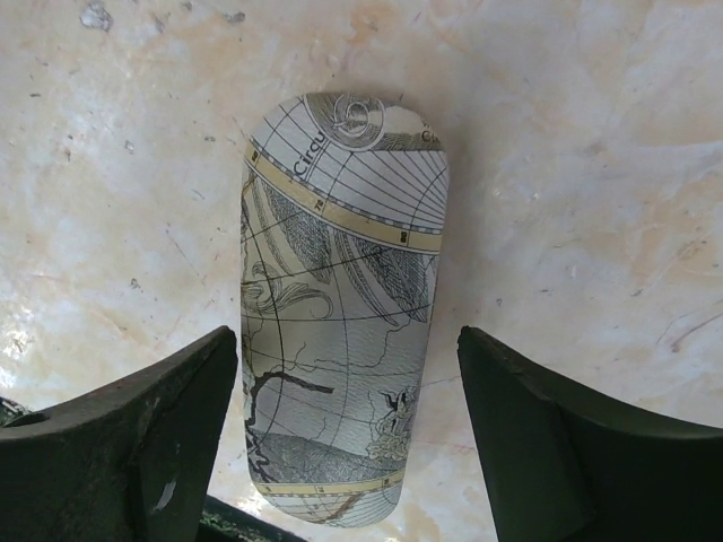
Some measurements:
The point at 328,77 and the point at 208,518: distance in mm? 232 millimeters.
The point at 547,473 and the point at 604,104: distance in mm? 116 millimeters.
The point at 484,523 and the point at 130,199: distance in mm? 210 millimeters.
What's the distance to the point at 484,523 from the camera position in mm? 210 millimeters.
